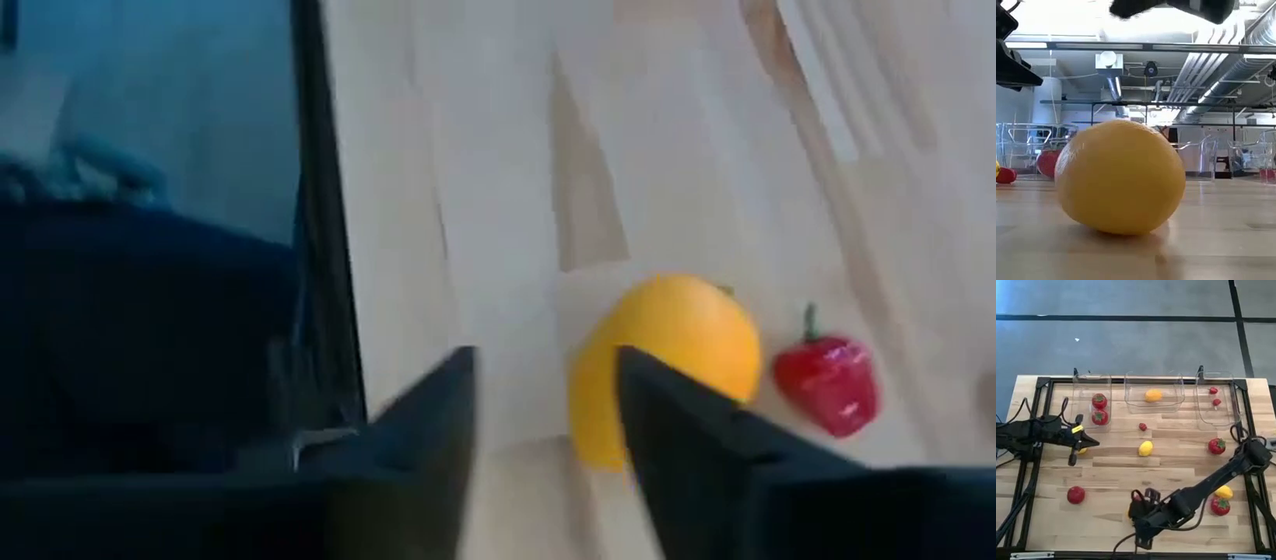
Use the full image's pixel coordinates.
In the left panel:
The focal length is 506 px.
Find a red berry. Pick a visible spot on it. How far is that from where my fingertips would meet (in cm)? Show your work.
Where the fingertips would meet: at (555, 367), depth ≈ 10.9 cm
Red berry: at (825, 383), depth ≈ 17.8 cm
Ahead = object depth − fingertip depth = 17.8 − 10.9 = 6.9 cm
Right of the fingertips ≈ 10.2 cm
Down from the fingertips ≈ 1.7 cm
Distance = √(ahead² + right² + down²) = √(6.9² + 10.2² + 1.7²) = 12.4 cm
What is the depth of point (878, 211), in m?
0.203
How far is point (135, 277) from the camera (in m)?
0.283
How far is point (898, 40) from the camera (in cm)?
21.4
